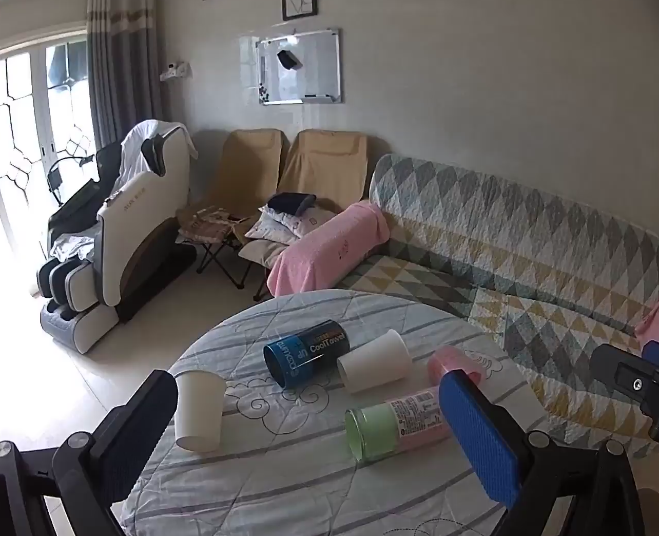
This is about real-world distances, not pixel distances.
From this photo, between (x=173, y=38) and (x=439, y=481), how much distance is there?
9.908 ft

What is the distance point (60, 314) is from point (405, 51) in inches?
89.03

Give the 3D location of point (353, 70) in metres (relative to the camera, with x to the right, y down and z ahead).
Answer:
(0.142, -1.034, 1.420)

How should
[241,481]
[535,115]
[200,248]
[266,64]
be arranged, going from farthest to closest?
[200,248] > [266,64] > [535,115] > [241,481]

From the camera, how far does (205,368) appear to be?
0.43 meters

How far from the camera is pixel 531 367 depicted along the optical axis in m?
0.83

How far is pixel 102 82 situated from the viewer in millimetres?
1622

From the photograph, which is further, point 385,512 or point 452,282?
point 452,282

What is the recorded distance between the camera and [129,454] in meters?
0.06

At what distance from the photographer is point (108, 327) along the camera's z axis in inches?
56.48

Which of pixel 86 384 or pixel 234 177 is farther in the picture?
pixel 234 177

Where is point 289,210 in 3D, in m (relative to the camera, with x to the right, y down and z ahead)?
(-0.195, -0.284, 1.528)

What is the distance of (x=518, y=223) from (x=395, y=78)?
35.22 inches

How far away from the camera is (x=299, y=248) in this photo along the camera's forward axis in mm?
1090

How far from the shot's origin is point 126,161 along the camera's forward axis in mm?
1745

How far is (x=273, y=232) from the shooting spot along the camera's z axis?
1.53m

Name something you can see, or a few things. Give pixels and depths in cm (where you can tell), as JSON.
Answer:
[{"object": "pink cup", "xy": [456, 364]}, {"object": "green-and-pink can", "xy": [396, 423], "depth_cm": 30.3}, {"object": "round table", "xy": [293, 518], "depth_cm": 25.2}, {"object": "massage chair", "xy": [129, 236], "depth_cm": 143.7}, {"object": "pink towel", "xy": [328, 250], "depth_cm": 113.1}, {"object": "white paper cup", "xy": [198, 411], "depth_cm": 31.4}]

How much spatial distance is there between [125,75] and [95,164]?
0.80 metres
